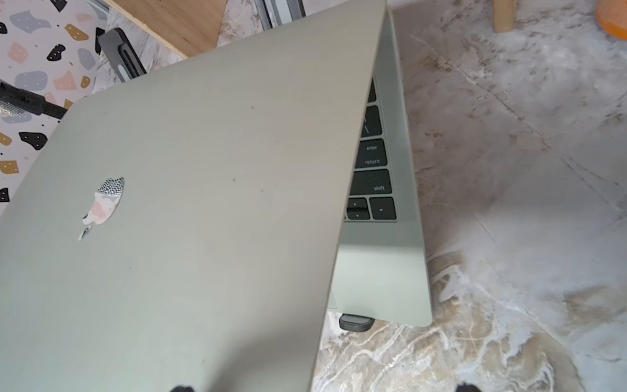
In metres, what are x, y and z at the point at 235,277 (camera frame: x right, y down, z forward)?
(-0.027, 0.027, 0.113)

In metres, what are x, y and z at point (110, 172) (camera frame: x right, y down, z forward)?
(-0.126, -0.013, 0.207)

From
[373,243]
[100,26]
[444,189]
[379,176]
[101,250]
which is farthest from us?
[100,26]

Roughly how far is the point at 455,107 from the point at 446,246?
11.7 cm

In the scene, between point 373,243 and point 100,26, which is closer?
point 373,243

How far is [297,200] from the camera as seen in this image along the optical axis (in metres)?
0.117

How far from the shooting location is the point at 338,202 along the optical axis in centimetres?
10.9

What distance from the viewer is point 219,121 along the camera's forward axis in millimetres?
169

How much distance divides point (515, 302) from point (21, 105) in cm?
57.8

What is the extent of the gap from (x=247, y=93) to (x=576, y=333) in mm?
256

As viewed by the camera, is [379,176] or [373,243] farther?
[373,243]

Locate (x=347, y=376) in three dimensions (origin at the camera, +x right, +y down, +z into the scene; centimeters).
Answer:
(3.1, 15.3, 27.8)

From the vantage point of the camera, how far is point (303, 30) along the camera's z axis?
0.174 m

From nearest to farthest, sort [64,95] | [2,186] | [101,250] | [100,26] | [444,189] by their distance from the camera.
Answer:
[101,250] → [444,189] → [2,186] → [64,95] → [100,26]

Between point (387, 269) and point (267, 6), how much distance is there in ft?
0.600

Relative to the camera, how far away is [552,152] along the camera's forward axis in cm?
23.8

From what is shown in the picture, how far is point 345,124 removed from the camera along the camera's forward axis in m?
0.124

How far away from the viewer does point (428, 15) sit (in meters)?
0.318

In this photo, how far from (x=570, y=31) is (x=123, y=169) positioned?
0.340 meters

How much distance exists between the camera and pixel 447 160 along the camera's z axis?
0.279 metres

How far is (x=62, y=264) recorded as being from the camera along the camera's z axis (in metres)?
0.181

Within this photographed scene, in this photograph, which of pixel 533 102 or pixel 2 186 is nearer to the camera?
pixel 533 102

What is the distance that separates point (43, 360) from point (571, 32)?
1.291 feet
